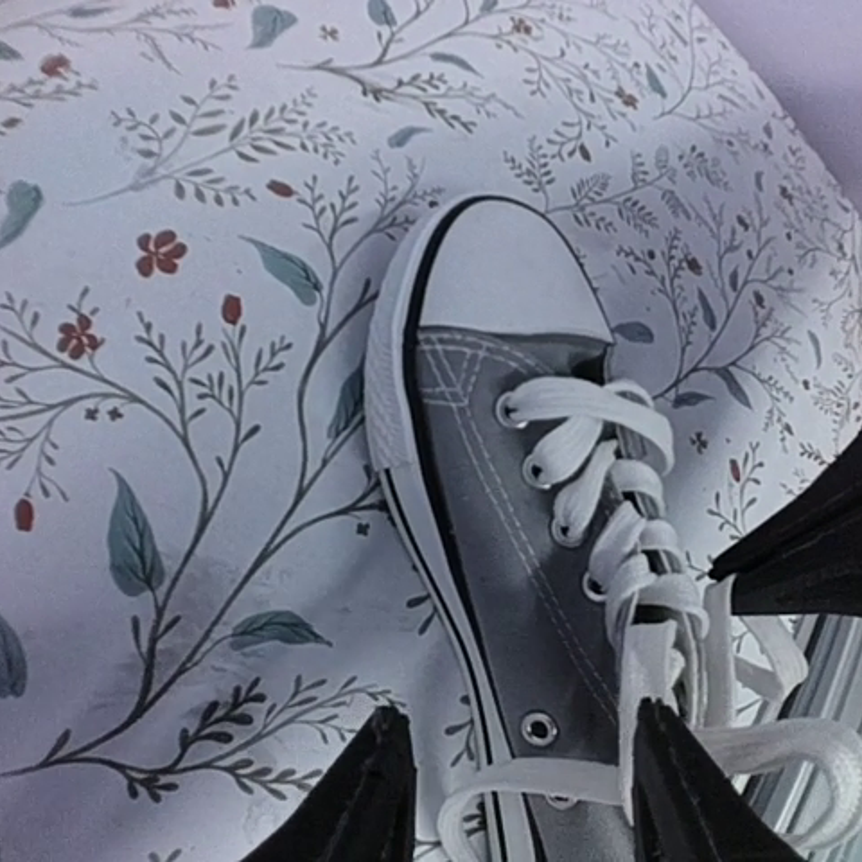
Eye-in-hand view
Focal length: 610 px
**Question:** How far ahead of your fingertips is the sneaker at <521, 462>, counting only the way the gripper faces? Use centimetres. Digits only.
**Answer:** 6.8

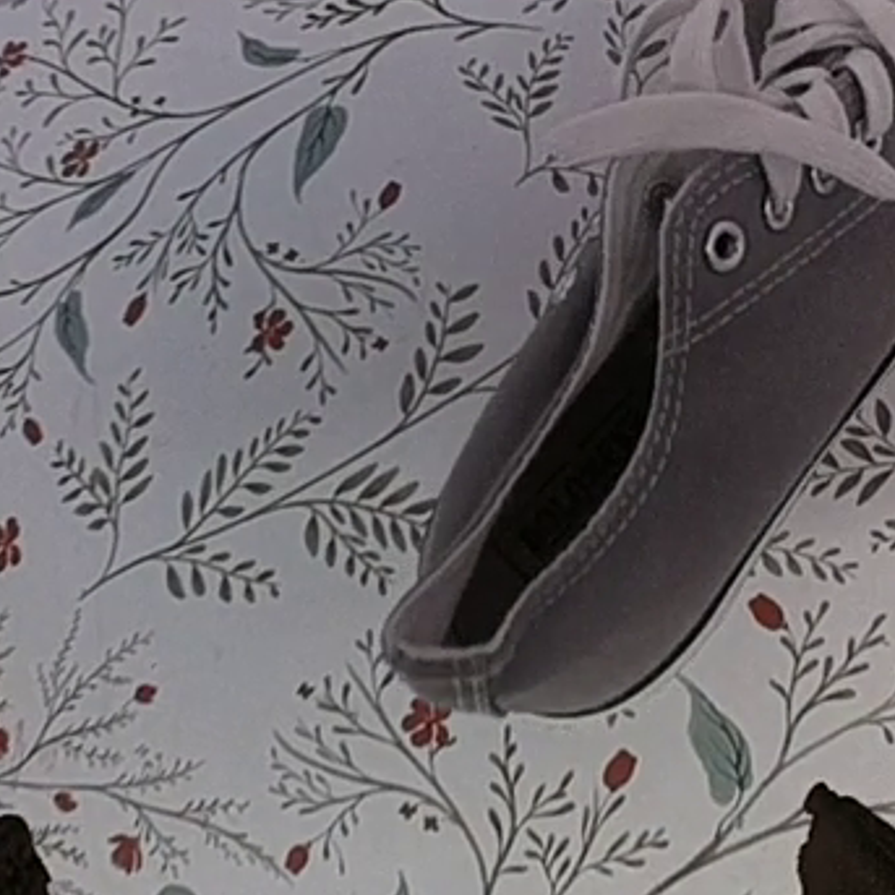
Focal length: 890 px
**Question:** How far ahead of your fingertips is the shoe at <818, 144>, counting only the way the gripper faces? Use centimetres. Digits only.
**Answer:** 9.2

